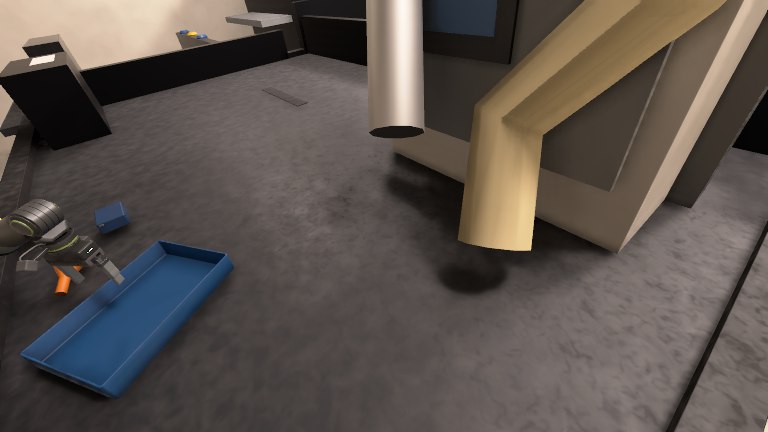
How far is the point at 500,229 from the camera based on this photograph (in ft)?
2.394

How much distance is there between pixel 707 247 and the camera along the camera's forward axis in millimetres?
883

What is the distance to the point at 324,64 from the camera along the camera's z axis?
297.0 cm

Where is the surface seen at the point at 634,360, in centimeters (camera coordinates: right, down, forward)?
(51.8, 29.9, 66.8)

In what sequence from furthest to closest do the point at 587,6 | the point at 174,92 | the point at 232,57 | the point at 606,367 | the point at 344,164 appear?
the point at 232,57 → the point at 174,92 → the point at 344,164 → the point at 606,367 → the point at 587,6

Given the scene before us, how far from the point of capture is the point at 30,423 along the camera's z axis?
682mm

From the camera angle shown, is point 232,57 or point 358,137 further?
point 232,57

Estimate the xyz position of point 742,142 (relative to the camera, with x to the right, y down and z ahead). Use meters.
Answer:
(1.365, -0.280, 1.230)

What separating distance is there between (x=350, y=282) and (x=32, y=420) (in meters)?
0.732

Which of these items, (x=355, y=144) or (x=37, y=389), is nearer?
(x=37, y=389)

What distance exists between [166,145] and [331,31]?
6.099 feet

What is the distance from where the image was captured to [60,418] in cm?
68.5

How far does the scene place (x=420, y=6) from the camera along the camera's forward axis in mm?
867

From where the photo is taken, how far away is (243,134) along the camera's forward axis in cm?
182.8

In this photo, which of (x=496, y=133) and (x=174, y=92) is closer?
(x=496, y=133)

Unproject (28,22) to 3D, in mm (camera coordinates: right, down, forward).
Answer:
(-4314, -2348, 3919)

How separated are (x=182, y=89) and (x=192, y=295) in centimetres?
257.9

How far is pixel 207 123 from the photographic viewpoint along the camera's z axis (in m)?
2.025

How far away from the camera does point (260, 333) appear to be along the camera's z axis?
0.802 metres

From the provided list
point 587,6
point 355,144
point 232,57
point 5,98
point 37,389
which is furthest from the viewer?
point 5,98

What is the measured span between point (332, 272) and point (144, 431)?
1.693ft

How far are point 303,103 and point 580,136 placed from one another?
5.833ft

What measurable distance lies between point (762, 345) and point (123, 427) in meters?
1.272
